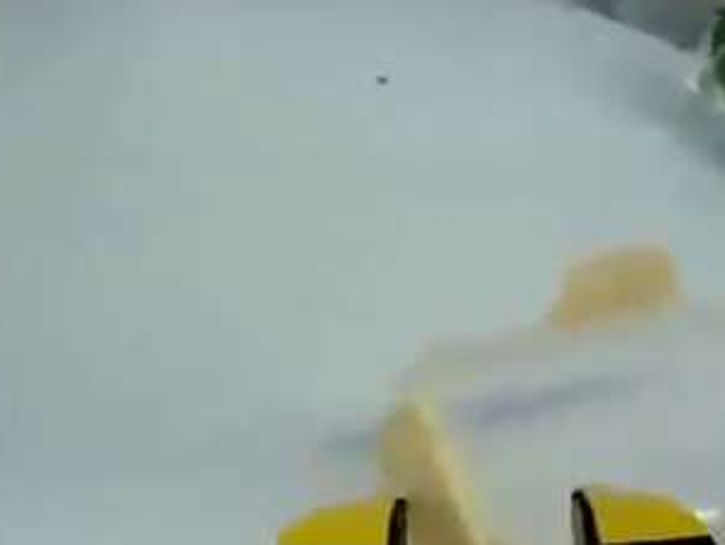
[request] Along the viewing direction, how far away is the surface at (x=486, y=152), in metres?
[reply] 0.405 metres
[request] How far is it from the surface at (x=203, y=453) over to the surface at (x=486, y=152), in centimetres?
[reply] 31.8 centimetres
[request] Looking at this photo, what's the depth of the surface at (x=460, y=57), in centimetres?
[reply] 55.7 centimetres
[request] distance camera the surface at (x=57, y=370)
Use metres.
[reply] 0.200 metres
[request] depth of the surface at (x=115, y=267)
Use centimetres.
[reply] 24.7 centimetres
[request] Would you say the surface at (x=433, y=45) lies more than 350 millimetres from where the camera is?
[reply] Yes
